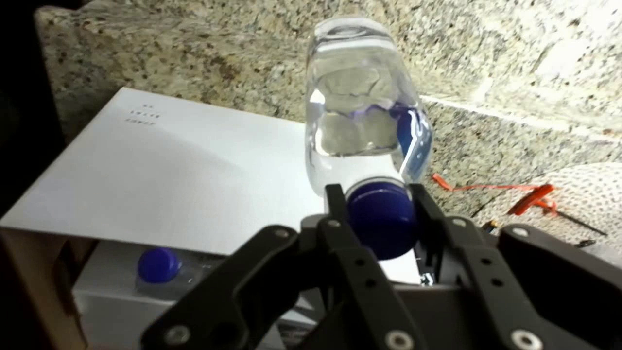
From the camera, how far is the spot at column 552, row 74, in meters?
Roughly 0.605 meters
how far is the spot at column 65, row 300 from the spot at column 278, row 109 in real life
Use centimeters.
Roughly 36.1 centimeters
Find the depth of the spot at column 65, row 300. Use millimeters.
Roughly 430 millimeters
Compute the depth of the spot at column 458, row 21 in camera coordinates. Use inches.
Roughly 21.7 inches
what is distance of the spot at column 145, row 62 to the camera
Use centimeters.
Roughly 47.3 centimeters
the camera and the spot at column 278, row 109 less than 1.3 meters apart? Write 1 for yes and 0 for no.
1
